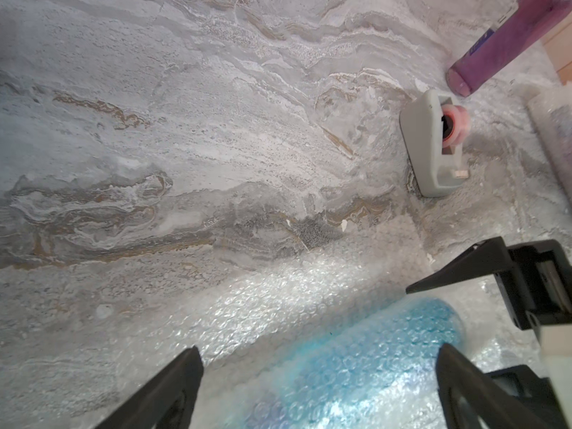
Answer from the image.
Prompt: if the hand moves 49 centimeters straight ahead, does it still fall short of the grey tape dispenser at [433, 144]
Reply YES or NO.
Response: NO.

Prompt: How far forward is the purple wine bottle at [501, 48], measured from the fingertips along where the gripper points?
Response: Roughly 32.3 centimeters.

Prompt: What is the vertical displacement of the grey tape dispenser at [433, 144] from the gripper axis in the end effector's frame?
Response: 3.3 centimeters up.

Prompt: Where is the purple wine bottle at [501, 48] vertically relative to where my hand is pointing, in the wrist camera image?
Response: 13.4 centimeters up.

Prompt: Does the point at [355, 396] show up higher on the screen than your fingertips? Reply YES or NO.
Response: NO.

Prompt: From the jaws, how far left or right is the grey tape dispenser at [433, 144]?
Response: 13.9 centimeters right.

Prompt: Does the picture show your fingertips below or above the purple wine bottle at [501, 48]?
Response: Below.

